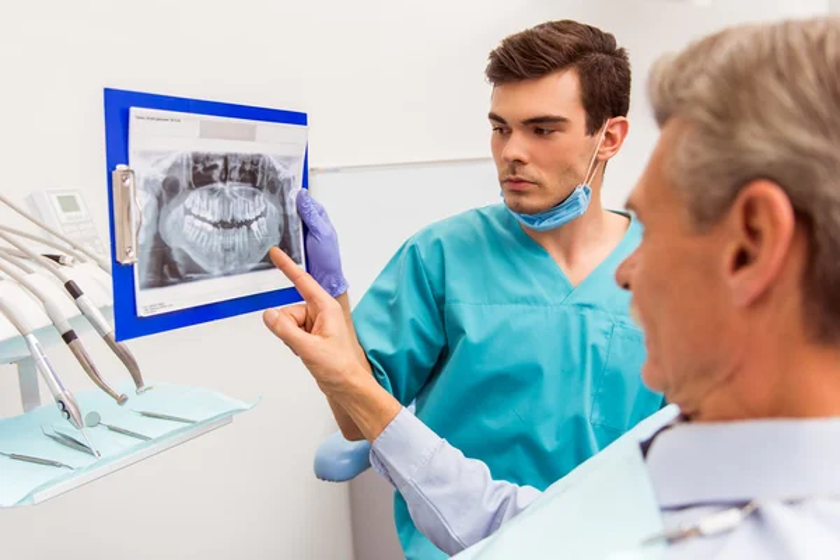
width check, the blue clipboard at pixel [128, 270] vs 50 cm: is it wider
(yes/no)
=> no
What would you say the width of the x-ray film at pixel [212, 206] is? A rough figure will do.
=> Around 21 cm, I'd say.
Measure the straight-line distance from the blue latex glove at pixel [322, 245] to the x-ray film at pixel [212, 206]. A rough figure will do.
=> About 16 cm apart.
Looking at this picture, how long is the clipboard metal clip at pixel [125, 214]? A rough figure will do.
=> Probably 10 cm.
